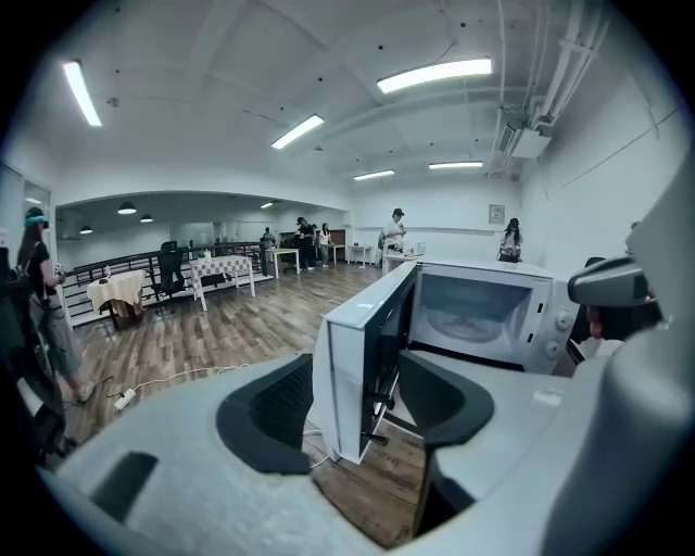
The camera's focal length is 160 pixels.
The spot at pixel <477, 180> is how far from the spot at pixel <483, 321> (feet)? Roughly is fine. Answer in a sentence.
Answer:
The spot at pixel <477, 180> lies at a distance from the spot at pixel <483, 321> of about 18 ft.
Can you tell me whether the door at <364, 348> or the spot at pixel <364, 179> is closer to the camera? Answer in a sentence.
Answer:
Measured from the camera, the closer of the door at <364, 348> and the spot at pixel <364, 179> is the door at <364, 348>.
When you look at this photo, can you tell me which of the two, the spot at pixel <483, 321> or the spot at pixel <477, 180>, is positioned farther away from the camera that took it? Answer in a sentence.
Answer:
Comparing the spot at pixel <483, 321> with the spot at pixel <477, 180>, the object at greater depth is the spot at pixel <477, 180>.
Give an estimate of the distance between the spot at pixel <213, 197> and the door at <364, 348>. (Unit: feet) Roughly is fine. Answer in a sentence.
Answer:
The segment joining the spot at pixel <213, 197> and the door at <364, 348> has a length of 19 ft.
